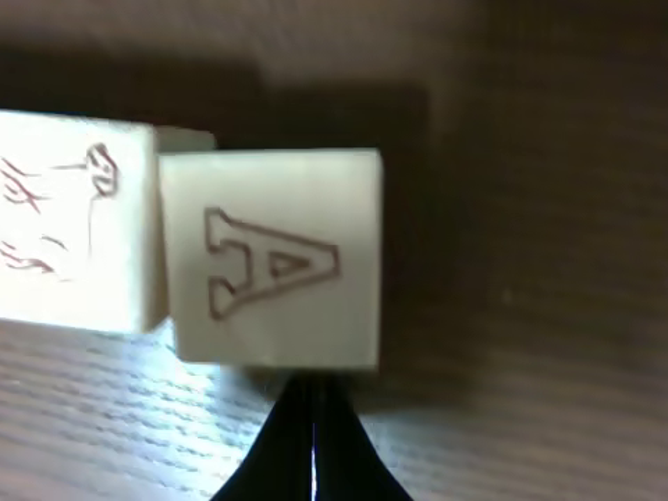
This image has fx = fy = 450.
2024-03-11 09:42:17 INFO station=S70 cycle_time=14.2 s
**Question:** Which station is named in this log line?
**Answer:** The station is S70.

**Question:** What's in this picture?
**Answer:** Two cream-coloured blocks with engraved outlines sit side by side above a dark, streaky surface, with a black gripper tip at the bottom edge.

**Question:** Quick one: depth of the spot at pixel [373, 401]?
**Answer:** Around 9.7 cm

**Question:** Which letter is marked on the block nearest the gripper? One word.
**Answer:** A

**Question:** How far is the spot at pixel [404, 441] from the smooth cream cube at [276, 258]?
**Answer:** Around 5.9 cm

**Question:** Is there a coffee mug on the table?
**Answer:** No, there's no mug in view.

